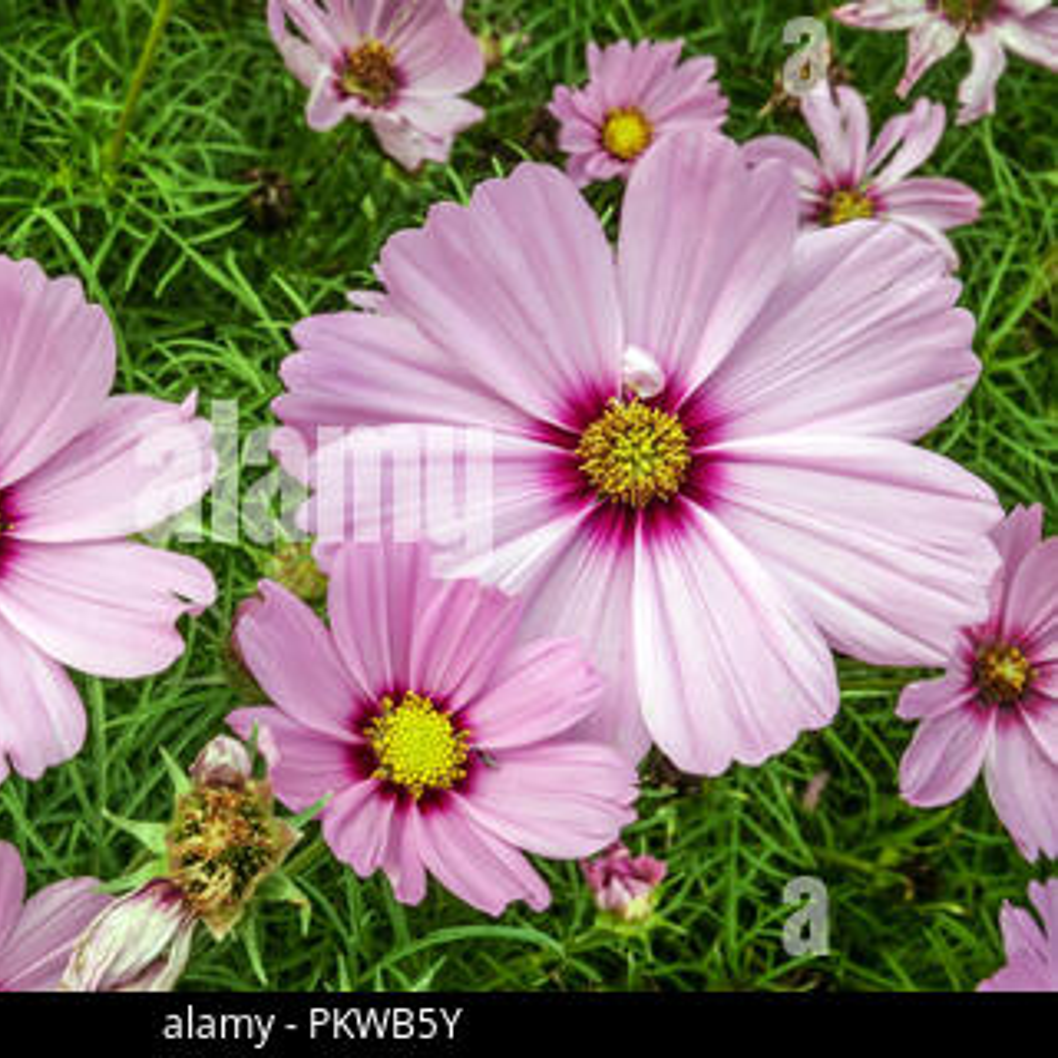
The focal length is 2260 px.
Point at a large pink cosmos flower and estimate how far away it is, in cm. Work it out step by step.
Location: (666, 434)
Opposite edges: (309, 322), (990, 567)
Size in pixels = sqrt((990 - 309)**2 + (567 - 322)**2) = 724 px
True size ~ 8.4 cm
Distance = focal length * true size / size in pixels = 2260 * 8.4 / 724 = 26.2 cm
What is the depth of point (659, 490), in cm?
27.1
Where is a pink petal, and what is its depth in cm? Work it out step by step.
Location: (867, 537)
Opposite edges: (719, 451), (983, 606)
Size in pixels = sqrt((983 - 719)**2 + (606 - 451)**2) = 306 px
True size ~ 3.6 cm
Distance = focal length * true size / size in pixels = 2260 * 3.6 / 306 = 26.6 cm
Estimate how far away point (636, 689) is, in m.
0.262
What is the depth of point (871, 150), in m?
0.377
